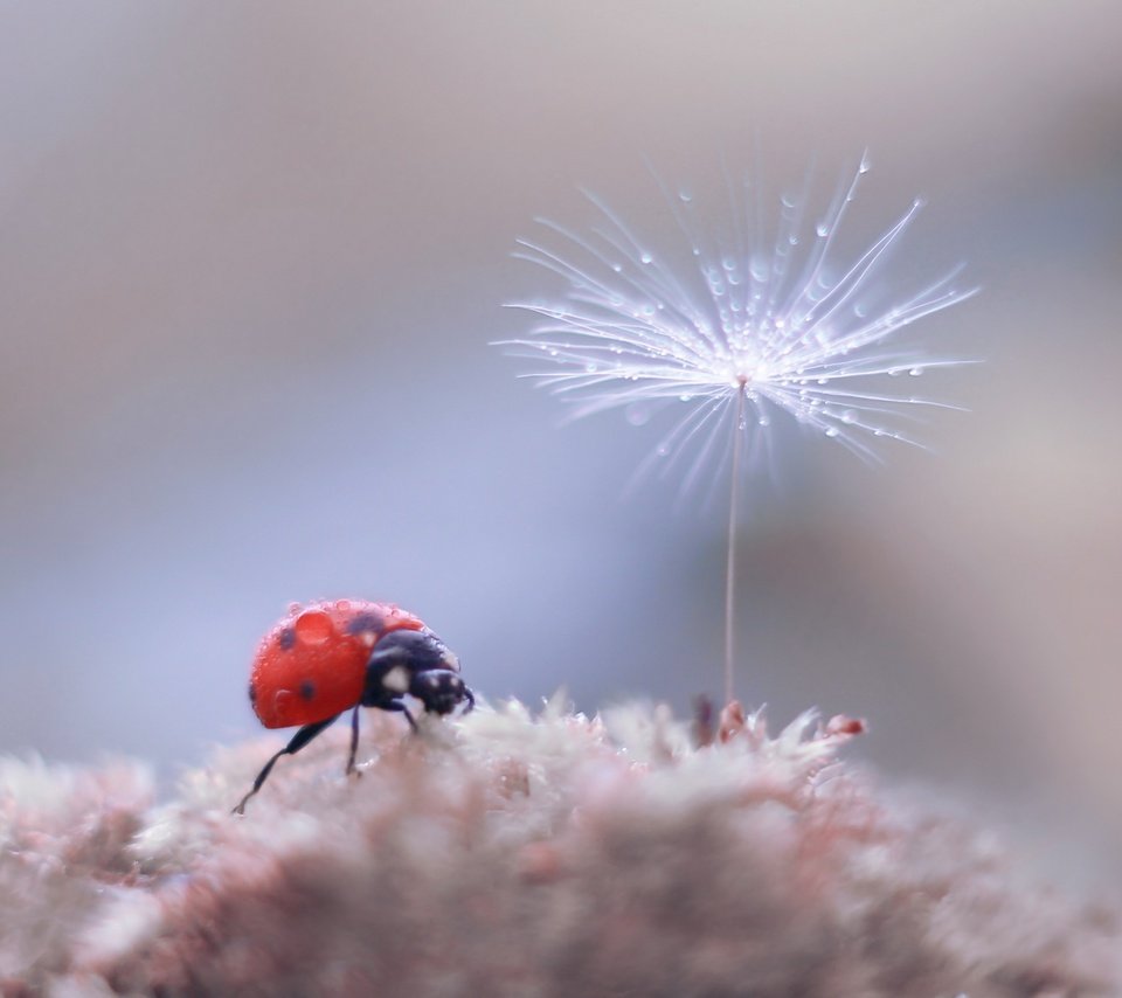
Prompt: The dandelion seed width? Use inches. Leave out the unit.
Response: 0.6

